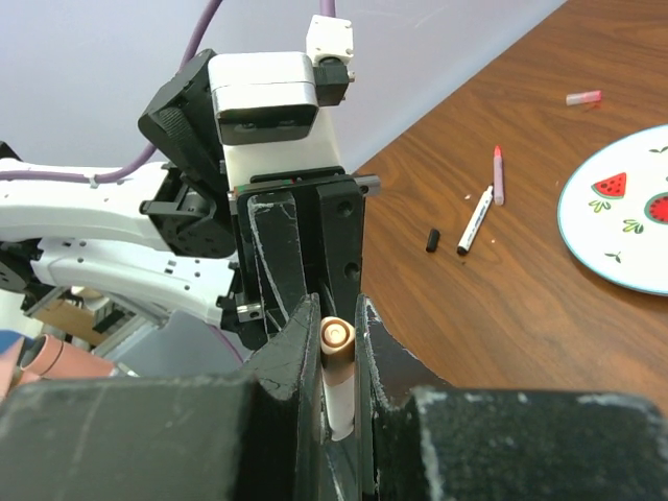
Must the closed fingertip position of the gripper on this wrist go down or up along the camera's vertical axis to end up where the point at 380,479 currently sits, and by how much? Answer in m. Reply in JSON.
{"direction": "down", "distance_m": 0.018}

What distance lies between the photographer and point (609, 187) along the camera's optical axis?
17.21 inches

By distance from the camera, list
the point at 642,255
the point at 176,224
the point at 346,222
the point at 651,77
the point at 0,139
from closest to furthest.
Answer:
the point at 346,222 < the point at 176,224 < the point at 642,255 < the point at 651,77 < the point at 0,139

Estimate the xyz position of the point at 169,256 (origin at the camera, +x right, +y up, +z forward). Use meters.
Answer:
(-0.187, 0.001, 0.443)

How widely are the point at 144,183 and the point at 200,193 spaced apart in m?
0.07

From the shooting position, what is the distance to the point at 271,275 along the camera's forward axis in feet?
0.65

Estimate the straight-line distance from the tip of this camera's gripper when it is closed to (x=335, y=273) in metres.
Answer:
0.06

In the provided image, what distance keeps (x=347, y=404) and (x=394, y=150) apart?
1.923 feet

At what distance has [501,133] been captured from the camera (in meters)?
0.58

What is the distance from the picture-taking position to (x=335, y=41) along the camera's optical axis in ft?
0.59

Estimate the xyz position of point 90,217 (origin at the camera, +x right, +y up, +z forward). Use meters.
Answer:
(-0.206, 0.032, 0.332)

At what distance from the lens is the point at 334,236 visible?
202 millimetres

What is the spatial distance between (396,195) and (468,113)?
179mm

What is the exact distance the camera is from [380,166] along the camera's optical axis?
27.44 inches

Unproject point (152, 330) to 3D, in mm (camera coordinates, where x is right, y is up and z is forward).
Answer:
(-364, -141, 784)

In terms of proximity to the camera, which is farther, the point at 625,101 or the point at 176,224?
the point at 625,101

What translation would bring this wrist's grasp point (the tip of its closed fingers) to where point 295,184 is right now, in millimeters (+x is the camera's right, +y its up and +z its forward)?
(-21, 53, 51)

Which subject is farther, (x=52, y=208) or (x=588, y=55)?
(x=588, y=55)

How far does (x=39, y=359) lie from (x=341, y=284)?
2.301 ft

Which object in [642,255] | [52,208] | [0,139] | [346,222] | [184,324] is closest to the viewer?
[346,222]

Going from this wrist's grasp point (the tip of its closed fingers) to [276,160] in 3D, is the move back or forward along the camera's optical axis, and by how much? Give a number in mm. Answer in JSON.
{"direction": "forward", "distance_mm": 53}

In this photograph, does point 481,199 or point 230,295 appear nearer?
point 230,295

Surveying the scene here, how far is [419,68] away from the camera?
2.276 feet

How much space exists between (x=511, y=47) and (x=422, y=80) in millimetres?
157

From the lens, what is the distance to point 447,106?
2.254ft

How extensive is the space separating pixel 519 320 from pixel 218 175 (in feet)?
1.06

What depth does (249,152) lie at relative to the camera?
19.7 cm
